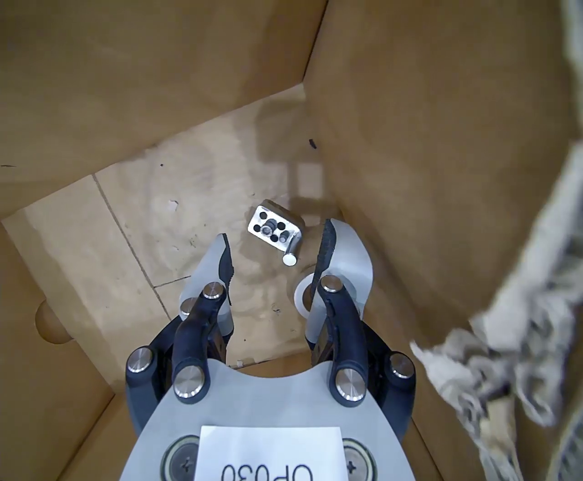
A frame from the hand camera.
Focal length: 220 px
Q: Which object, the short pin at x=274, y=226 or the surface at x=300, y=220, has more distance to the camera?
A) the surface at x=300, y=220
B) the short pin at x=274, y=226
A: A)
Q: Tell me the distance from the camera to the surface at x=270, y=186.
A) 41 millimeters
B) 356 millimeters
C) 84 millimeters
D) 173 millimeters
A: D)
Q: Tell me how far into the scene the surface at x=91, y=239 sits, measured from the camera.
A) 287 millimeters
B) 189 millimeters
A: B)
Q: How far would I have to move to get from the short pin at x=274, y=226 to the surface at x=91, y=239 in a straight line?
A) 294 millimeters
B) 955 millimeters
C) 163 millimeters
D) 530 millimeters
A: C)
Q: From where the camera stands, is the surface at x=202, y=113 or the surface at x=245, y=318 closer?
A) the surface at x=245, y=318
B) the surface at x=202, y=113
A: B)
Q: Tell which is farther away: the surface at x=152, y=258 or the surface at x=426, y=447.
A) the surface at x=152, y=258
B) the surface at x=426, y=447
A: A)
